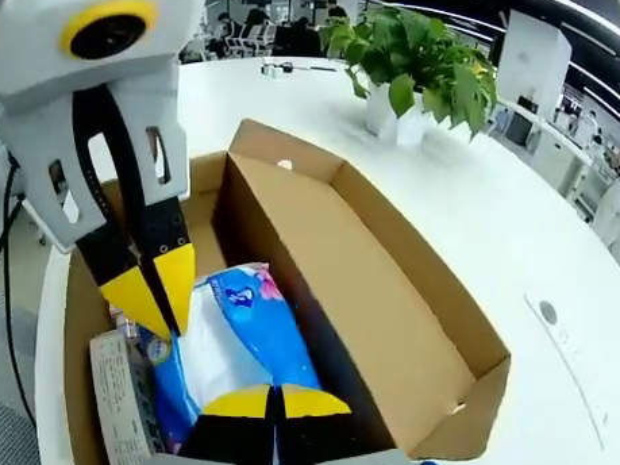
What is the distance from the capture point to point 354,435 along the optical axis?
0.210 ft

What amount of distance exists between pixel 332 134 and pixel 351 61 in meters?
0.159

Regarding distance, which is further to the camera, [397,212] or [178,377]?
[397,212]

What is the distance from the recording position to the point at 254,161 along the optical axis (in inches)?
11.44

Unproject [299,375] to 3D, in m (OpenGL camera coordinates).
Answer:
(-0.004, -0.073, -0.133)

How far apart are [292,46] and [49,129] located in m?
3.043

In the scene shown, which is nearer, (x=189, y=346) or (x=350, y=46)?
(x=189, y=346)

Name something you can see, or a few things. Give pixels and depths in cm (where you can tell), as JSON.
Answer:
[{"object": "open box", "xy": [384, 306], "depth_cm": 19.9}, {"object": "potted plant", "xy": [416, 56], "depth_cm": 40.5}, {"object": "table", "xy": [545, 253]}, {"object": "long white tabletop", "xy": [491, 253], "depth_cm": 35.6}]

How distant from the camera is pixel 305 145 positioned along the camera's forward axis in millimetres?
323

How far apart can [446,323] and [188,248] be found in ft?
0.751

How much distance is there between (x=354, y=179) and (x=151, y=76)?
0.278 m

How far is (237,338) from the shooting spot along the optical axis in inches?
5.27

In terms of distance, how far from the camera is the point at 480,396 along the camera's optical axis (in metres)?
0.145

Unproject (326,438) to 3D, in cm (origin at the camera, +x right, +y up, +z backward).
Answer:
(0.6, -5.6, -6.3)

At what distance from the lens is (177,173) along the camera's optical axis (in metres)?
0.115

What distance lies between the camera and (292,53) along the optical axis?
2.478 m

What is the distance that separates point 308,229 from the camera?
0.741 feet
